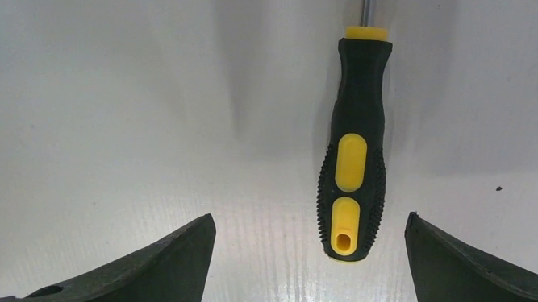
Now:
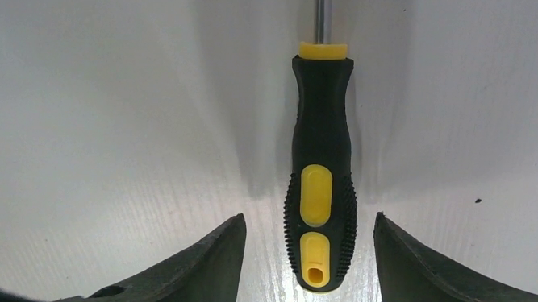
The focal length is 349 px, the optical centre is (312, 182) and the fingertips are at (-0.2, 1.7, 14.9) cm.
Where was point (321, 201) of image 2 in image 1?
[355, 167]
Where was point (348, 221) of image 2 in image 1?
[379, 189]
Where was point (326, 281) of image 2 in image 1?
[353, 249]
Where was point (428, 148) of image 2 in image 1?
[454, 135]
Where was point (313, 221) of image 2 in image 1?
[346, 186]
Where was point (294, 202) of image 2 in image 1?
[329, 170]
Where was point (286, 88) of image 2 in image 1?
[328, 71]
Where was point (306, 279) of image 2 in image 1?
[334, 247]
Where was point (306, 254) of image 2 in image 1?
[337, 220]
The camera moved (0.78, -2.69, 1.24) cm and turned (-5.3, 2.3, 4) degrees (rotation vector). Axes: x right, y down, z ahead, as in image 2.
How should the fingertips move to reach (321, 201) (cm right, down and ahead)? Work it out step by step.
Match in image 1: (355, 167)
Lens distortion: small
Corrected for the turn = (355, 167) rotated by (5.3, -2.3, -4) degrees = (339, 132)
Parallax in y = 132 − 201 = -69 px
Pixels from centre = 132 − 182 = -50 px
Depth = (focal length × move down − pixels from centre × move ahead) / parallax = (349 × (-2.69) − (-50) × 1.24) / (-69) = (-938.81 − (-62)) / (-69) = -876.81 / (-69) = 12.7 cm
Right of the camera = (x − centre x) × depth / focal length = (321 − 312) × 12.7 / 349 = 0.3 cm
Down from the camera = (y − centre y) × depth / focal length = (201 − 182) × 12.7 / 349 = 0.7 cm
Offset = (right, down, depth) − fingertips = (0.3, 0.7, 12.7) − (-0.2, 1.7, 14.9) = (0.5, -1.0, -2.2) cm
Between the fingers? no
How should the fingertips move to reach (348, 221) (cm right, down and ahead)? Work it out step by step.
Match in image 1: (379, 189)
Lens distortion: small
Corrected for the turn = (379, 189) rotated by (5.3, -2.3, -4) degrees = (364, 153)
Parallax in y = 153 − 221 = -68 px
Pixels from centre = 153 − 182 = -29 px
Depth = (focal length × move down − pixels from centre × move ahead) / parallax = (349 × (-2.69) − (-29) × 1.24) / (-68) = (-938.81 − (-35.96)) / (-68) = -902.85 / (-68) = 13.3 cm
Right of the camera = (x − centre x) × depth / focal length = (348 − 312) × 13.3 / 349 = 1.4 cm
Down from the camera = (y − centre y) × depth / focal length = (221 − 182) × 13.3 / 349 = 1.5 cm
Offset = (right, down, depth) − fingertips = (1.4, 1.5, 13.3) − (-0.2, 1.7, 14.9) = (1.6, -0.2, -1.6) cm
Between the fingers? maybe
